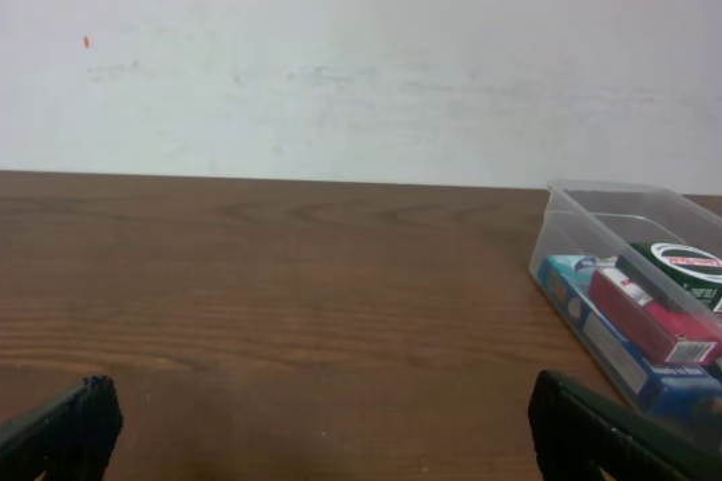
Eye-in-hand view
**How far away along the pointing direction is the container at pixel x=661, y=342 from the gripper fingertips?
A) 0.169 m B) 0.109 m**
A)

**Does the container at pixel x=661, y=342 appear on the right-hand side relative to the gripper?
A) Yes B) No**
A)

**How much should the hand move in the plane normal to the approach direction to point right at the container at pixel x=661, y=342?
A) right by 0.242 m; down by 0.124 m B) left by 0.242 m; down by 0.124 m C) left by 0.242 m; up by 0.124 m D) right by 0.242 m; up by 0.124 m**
A)

